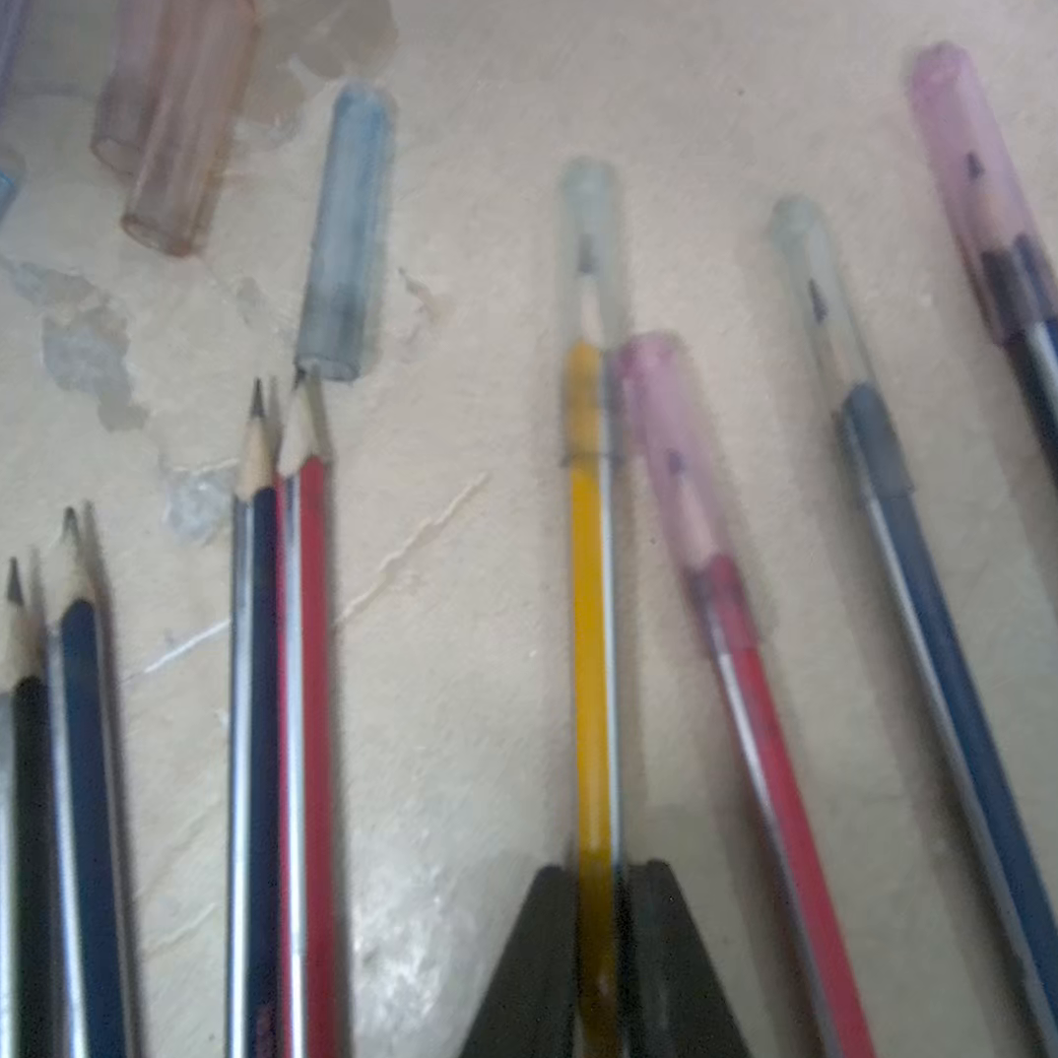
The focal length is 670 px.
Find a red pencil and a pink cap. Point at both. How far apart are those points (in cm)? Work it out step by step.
Red pencil: pixel (309, 969), depth ≈ 9.6 cm
Pink cap: pixel (663, 424), depth ≈ 10.9 cm
Gap in the image plane ≈ 9.2 cm
Depth gap = 10.9 - 9.6 = 1.3 cm
Straight-line distance = sqrt(gap in the image plane^2 + depth gap^2) = sqrt(9.2^2 + 1.3^2) = 9.3 cm
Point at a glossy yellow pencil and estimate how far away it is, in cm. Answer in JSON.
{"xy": [591, 259], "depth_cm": 11.4}
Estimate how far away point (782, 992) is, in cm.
9.5
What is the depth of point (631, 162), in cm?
11.7
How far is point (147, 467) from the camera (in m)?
0.114
